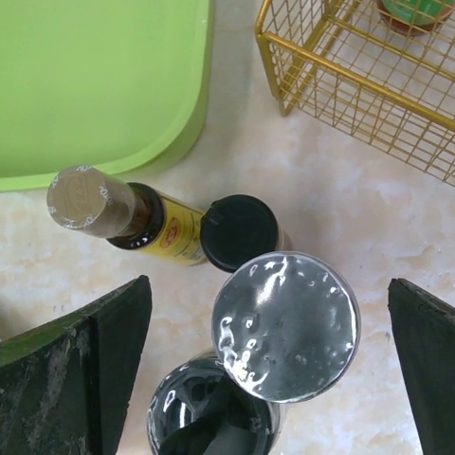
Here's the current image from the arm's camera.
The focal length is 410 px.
Q1. If the camera image is displayed rotated a half-turn, which side, left or right, would the yellow-capped bottle at (121, 212) be on relative to the silver lid at (286, 317)?
A1. Right.

Q2. If this photo were flipped upside down, would the yellow-capped bottle at (121, 212) appear above the silver lid at (286, 317)?
A2. No.

Q3. To touch the silver lid at (286, 317) and then the yellow-capped bottle at (121, 212), should the gripper travel to the right or left?
A3. Left.

